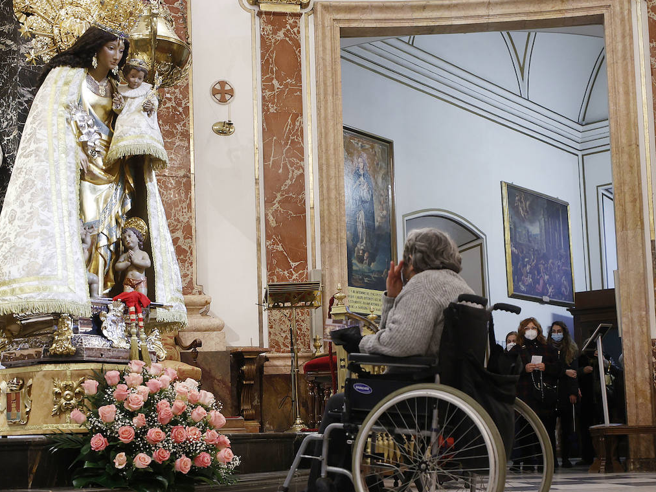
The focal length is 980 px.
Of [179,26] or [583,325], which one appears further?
[583,325]

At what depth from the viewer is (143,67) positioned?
5520mm

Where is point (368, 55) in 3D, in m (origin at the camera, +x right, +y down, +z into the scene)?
(0.57, -2.68, 13.90)

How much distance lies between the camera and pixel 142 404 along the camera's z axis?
4.29 m

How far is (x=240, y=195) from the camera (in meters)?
9.55

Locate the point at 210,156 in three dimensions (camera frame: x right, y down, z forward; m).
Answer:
(-1.15, -0.87, 9.56)

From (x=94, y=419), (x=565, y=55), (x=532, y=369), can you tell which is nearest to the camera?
(x=94, y=419)

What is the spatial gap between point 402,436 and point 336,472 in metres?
0.28

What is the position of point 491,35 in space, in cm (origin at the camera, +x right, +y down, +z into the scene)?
(266, -342, 1606)

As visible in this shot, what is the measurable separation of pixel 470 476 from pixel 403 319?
0.58 meters

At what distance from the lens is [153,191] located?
18.0ft

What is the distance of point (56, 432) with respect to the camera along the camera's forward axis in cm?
460

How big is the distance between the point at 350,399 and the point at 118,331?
6.57 ft

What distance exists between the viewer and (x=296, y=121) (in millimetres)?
9818

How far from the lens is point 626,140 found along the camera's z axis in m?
9.81

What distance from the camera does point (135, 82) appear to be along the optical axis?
5.47 m

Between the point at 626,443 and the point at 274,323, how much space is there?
3.50 metres

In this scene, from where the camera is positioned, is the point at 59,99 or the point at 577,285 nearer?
the point at 59,99

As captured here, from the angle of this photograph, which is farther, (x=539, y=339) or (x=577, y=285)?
(x=577, y=285)

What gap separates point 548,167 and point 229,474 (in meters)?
13.5

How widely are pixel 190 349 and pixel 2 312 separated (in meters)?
3.80

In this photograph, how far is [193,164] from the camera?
9375mm

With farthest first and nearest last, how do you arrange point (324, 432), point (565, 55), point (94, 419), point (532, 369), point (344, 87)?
point (565, 55)
point (344, 87)
point (532, 369)
point (94, 419)
point (324, 432)
